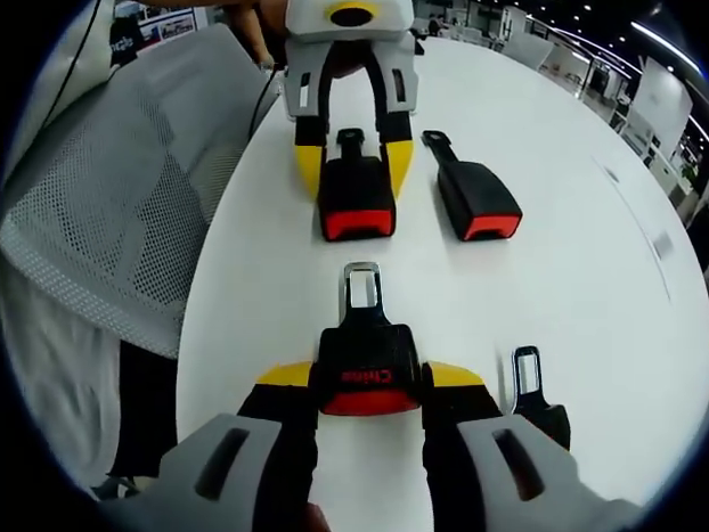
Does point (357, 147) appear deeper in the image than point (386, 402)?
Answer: yes
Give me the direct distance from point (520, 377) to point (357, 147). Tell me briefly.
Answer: About 226 millimeters apart.
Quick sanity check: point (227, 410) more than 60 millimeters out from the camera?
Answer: yes
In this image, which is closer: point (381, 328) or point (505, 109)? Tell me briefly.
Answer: Should be point (381, 328).
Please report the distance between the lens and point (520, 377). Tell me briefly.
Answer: Around 110 millimeters.
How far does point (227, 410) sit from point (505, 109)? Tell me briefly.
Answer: 581 millimeters
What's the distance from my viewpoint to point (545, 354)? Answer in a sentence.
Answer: I'd say 122 millimeters.
